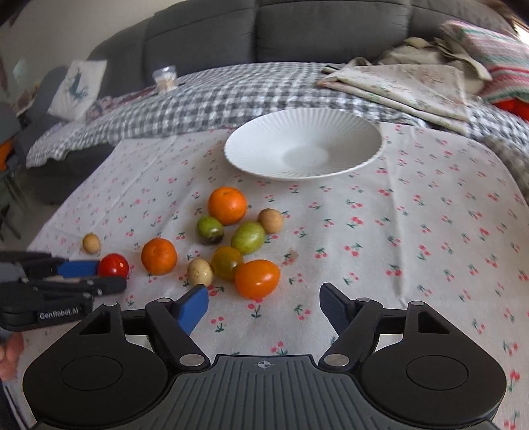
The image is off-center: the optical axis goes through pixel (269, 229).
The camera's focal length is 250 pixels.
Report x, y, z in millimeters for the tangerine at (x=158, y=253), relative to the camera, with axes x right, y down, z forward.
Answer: (-103, 24, 224)
